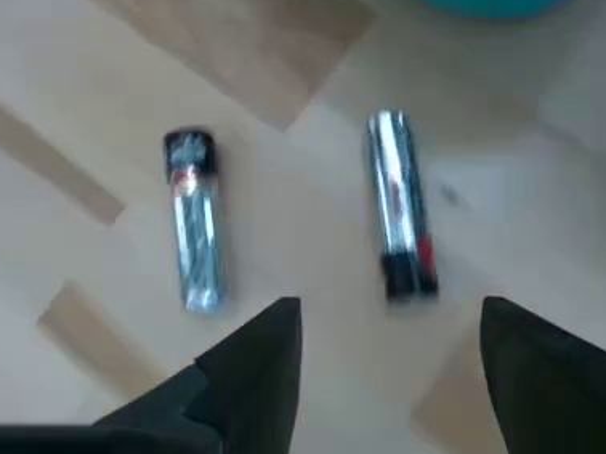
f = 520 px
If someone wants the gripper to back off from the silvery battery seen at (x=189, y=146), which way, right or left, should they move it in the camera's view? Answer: Right.
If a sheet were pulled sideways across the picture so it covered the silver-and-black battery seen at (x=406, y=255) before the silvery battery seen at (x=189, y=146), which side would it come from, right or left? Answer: Right.
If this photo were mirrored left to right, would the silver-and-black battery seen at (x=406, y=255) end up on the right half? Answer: No.
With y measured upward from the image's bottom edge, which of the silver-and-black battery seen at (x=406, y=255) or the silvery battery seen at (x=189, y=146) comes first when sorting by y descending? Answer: The silvery battery.
